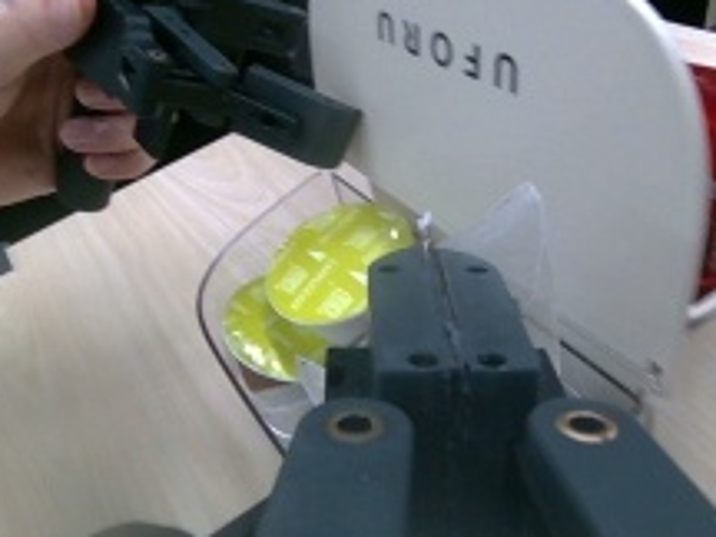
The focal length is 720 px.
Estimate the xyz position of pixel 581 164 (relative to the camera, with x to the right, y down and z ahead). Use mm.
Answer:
(49, -23, 158)

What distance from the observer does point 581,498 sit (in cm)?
6.1

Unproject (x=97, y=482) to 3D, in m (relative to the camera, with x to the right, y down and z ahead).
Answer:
(-0.125, 0.103, 0.349)

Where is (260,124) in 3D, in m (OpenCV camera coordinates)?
(-0.032, -0.047, 0.237)

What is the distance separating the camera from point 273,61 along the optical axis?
1.020ft

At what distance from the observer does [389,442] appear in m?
0.07

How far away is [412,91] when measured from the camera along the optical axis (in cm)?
20.7

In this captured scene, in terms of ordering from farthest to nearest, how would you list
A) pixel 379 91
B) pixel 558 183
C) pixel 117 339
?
pixel 117 339
pixel 379 91
pixel 558 183

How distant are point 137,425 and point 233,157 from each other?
0.848 ft

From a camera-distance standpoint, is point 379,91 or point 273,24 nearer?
point 379,91

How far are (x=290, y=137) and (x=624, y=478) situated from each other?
0.19m

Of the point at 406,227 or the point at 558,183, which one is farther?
the point at 406,227

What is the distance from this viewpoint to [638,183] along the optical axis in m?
0.15

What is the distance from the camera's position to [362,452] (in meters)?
0.07

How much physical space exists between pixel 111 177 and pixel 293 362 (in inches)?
4.83

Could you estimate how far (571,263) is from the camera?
174 millimetres

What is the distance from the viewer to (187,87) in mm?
227

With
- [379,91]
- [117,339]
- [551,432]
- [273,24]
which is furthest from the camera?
[117,339]

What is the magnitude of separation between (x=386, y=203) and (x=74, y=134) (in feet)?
0.43

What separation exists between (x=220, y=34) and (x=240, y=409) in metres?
0.18

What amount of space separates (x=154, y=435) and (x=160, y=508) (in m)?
0.04

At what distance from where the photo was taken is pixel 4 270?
519 mm

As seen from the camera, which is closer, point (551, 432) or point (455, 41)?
point (551, 432)
